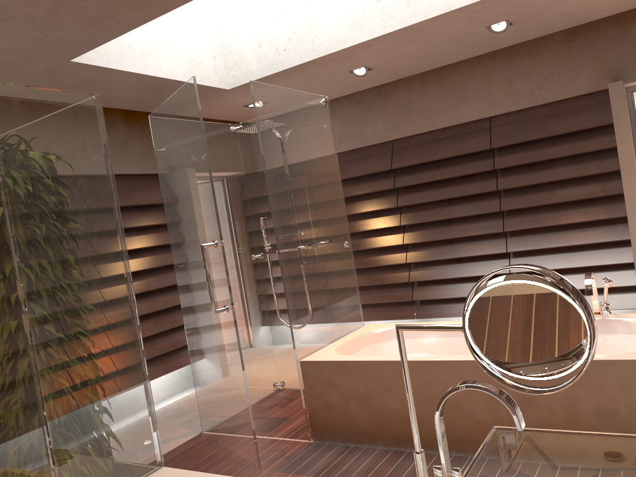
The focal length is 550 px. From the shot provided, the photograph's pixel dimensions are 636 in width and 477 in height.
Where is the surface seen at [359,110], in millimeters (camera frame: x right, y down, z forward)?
(430, -1315, 5649)

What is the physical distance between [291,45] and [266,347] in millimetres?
2382

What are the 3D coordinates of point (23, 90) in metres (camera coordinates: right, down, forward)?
(-0.81, -0.41, 1.52)

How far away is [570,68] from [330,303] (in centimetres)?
289

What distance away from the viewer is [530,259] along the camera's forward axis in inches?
193

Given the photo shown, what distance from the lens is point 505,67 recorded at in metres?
4.87

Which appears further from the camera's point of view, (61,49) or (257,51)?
(257,51)

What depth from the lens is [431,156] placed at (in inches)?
207

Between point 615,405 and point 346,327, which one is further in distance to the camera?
point 346,327

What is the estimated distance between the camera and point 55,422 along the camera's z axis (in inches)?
58.4

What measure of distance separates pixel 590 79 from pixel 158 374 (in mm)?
4414

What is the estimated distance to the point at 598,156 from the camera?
4.56m

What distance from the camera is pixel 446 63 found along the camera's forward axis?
4825mm

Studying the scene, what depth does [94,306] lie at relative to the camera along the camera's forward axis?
1625 mm

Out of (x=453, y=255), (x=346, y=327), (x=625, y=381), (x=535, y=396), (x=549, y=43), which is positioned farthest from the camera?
(x=453, y=255)

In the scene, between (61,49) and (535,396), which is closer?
(535,396)

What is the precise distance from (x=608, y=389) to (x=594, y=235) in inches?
98.0

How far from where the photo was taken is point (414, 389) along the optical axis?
2.94m

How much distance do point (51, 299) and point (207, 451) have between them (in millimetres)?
2254

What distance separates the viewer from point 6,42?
2895 mm

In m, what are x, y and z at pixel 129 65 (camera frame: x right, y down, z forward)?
(-1.26, -1.16, 3.68)

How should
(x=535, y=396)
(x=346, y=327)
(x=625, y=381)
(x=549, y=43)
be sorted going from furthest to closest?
(x=549, y=43), (x=346, y=327), (x=535, y=396), (x=625, y=381)

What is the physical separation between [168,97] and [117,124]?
2.24 ft
